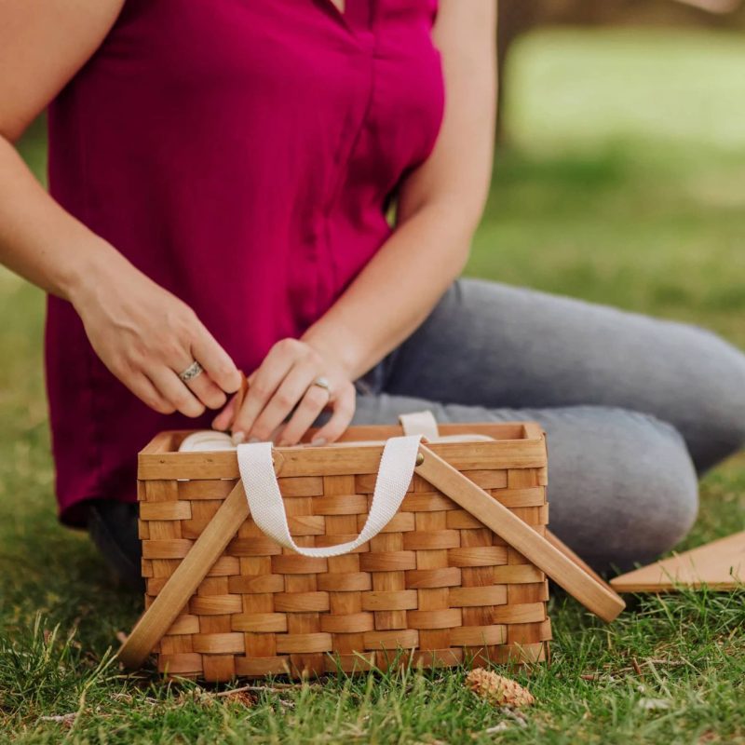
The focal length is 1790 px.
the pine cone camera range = 117 centimetres
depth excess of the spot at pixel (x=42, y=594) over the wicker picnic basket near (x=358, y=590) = 27 centimetres
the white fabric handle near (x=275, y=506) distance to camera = 118 centimetres
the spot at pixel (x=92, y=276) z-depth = 128 centimetres
